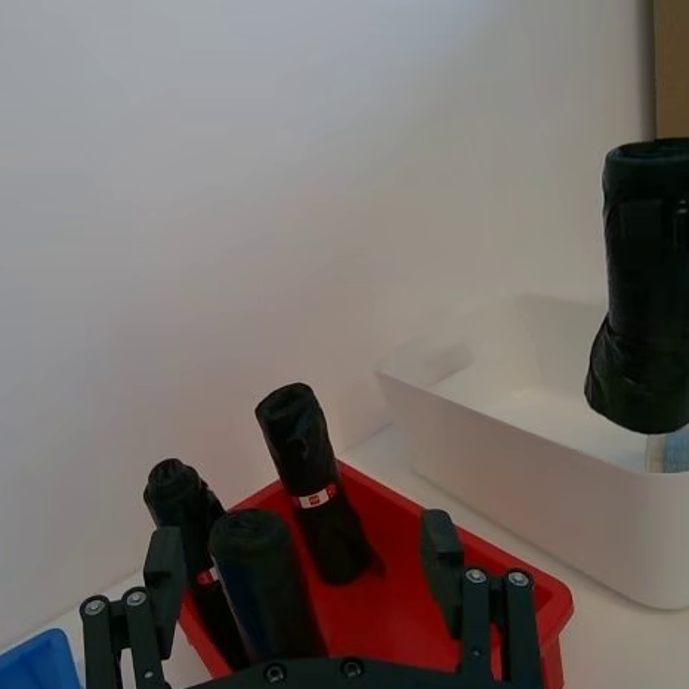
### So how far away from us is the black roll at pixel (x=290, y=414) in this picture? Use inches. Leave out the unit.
15.5

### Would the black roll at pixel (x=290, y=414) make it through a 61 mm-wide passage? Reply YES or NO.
YES

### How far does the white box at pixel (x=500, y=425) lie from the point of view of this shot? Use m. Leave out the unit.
0.397

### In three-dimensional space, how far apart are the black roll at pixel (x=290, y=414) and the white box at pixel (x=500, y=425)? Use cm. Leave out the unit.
14.4

